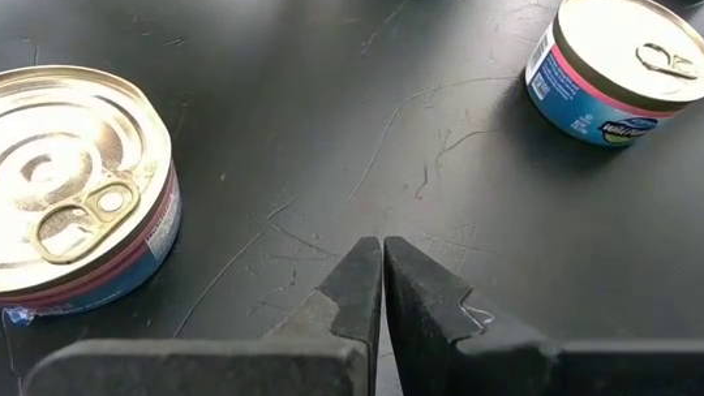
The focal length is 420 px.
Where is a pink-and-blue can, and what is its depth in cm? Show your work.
Location: (622, 65)
Edge pixels: (546, 30), (683, 109)
Size in pixels = √((683 - 546)² + (109 - 30)²) = 158 px
Actual size ≈ 7.5 cm
Depth = focal length · actual size / size in pixels = 420 · 7.5 / 158 = 19.9 cm
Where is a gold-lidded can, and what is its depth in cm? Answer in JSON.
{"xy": [41, 189], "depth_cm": 12.5}
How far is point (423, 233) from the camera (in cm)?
18.6
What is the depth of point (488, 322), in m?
0.062
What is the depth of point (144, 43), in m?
0.219
